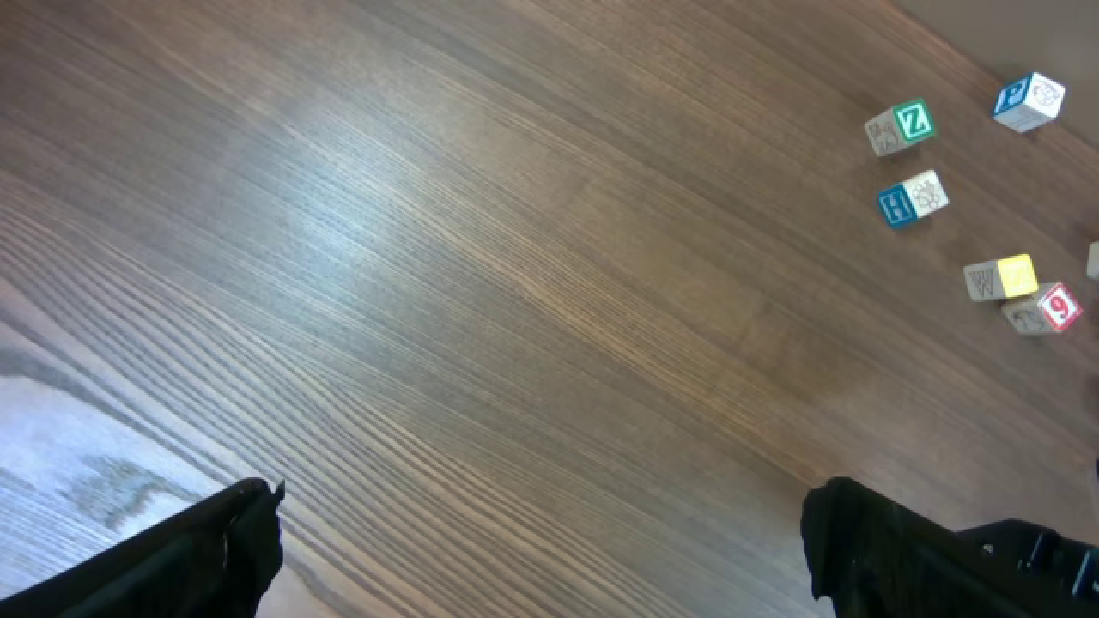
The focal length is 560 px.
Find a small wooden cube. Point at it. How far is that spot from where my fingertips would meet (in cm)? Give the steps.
Where the fingertips would meet: pixel (545, 508), depth ≈ 9.5 cm
Small wooden cube: pixel (1043, 311), depth ≈ 42.6 cm
Ahead = object depth - fingertip depth = 42.6 - 9.5 = 33.1 cm
Right of the fingertips ≈ 38.1 cm
Down from the fingertips ≈ -3.3 cm
Total distance = √(ahead² + right² + down²) = √(33.1² + 38.1² + (-3.3)²) = 50.6 cm
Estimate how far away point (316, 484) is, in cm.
37.0
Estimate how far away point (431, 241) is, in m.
0.40
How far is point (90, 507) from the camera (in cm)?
35.1
